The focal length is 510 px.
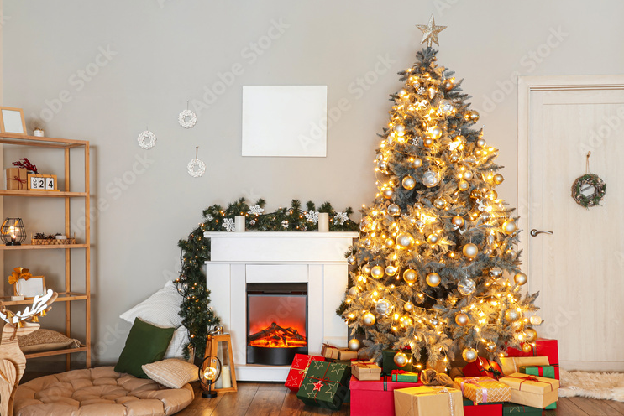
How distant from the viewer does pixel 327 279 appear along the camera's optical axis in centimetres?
403

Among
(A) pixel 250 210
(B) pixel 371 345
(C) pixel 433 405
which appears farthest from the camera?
(A) pixel 250 210

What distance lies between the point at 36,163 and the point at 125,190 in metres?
0.83

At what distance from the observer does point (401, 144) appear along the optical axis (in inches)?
149

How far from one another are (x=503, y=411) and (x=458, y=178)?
155cm

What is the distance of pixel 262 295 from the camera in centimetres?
405

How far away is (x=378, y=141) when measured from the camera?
14.7 ft

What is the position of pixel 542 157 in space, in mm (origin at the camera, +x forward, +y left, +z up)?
(4531, -1973, 430)

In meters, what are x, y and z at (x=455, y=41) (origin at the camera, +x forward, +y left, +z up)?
(4.50, -1.21, 1.41)

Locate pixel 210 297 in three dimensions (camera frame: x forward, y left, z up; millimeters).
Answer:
(4024, 812, -715)

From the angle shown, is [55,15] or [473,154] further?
[55,15]

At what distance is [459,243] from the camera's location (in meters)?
3.62

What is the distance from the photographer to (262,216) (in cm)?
423

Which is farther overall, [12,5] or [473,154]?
[12,5]

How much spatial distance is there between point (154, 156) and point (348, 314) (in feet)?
7.27

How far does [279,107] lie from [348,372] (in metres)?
2.31

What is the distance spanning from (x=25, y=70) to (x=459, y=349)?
14.3 ft

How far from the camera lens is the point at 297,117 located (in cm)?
449

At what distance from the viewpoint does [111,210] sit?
449 cm

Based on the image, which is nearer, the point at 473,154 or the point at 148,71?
the point at 473,154

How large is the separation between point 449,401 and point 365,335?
1117 millimetres

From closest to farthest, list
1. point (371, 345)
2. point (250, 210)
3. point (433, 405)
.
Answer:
point (433, 405) → point (371, 345) → point (250, 210)

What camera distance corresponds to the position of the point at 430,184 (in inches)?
141
